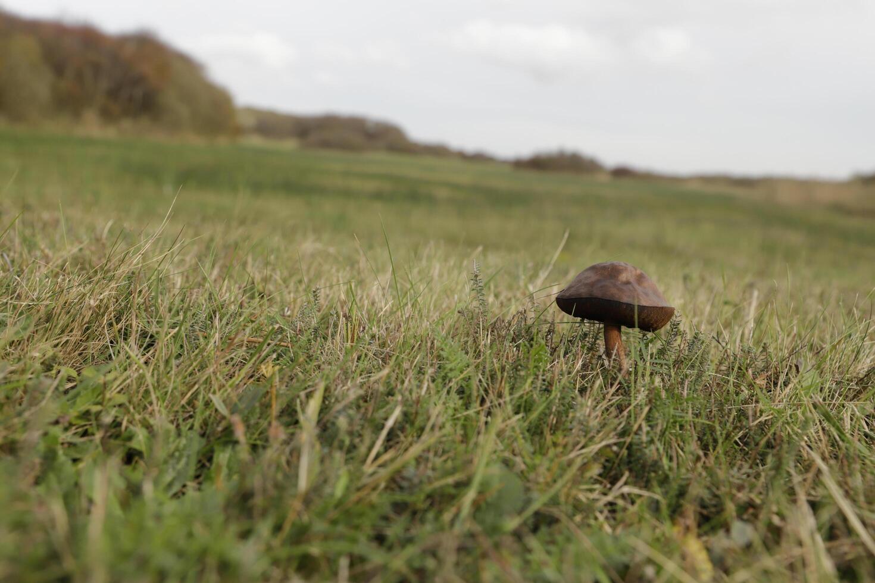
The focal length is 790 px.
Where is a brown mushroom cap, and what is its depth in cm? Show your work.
Location: (616, 297)
Opposite edges: (562, 290), (674, 309)
Size in pixels = sqrt((674 - 562)^2 + (309 - 290)^2) = 114 px
Physical size ≈ 6.0 cm
Distance from the camera = focal length * physical size / size in pixels = 790 * 6.0 / 114 = 41.6 cm
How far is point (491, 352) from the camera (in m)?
0.422
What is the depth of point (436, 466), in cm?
40.7
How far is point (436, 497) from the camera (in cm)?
40.5
